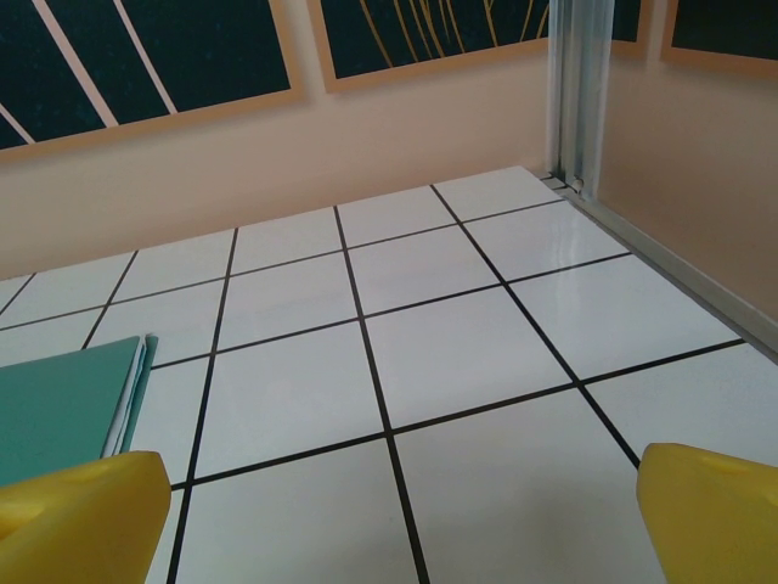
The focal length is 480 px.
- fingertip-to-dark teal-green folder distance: 11.5 inches.
